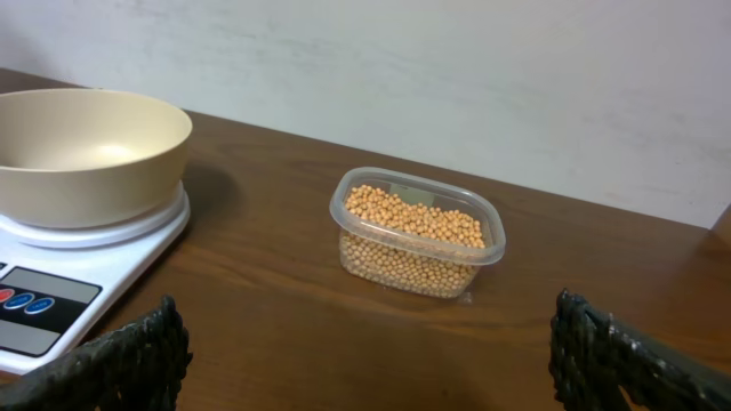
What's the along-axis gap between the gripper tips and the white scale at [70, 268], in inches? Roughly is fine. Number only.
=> 6
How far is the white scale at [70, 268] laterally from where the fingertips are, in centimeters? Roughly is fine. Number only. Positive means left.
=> 22
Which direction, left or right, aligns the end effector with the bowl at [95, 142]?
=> left
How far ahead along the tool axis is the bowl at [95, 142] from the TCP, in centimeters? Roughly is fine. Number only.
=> 28
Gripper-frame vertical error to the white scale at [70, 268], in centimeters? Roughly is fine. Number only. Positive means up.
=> -9
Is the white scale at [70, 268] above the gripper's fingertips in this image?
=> yes
